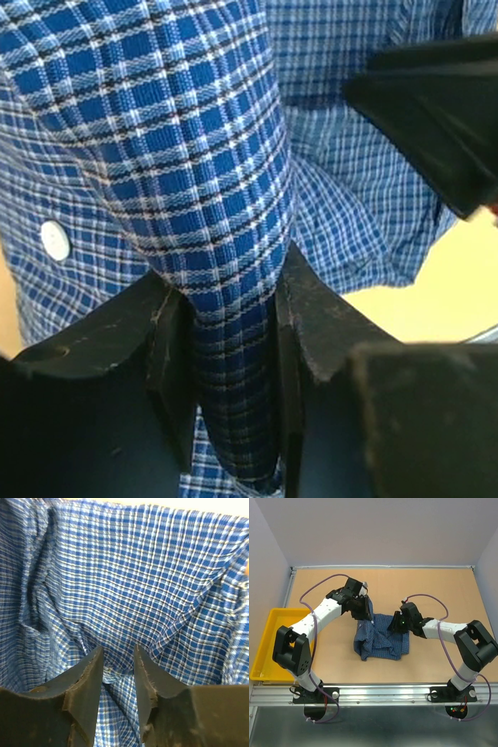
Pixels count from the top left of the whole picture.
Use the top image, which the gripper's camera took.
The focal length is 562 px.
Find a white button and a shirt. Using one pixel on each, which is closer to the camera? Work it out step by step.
White button: at (54, 239), depth ≈ 18.5 cm
Shirt: at (126, 46), depth ≈ 8.7 cm
Depths: 8.7 < 18.5
Closer to the camera: shirt
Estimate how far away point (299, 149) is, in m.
0.261
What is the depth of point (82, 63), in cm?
8.8
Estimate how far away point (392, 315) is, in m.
0.400
